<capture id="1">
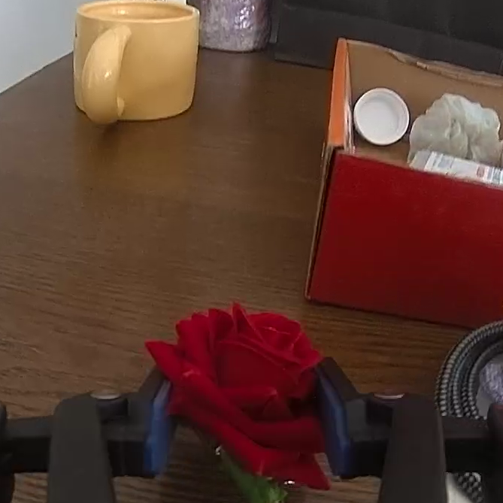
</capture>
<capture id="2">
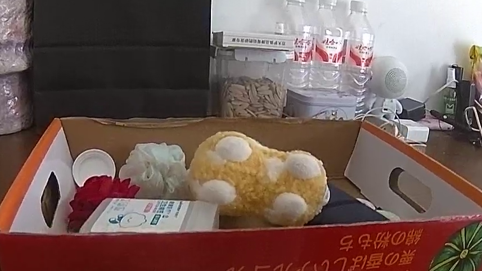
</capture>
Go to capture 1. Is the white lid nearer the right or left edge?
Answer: right
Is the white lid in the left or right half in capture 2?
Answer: left
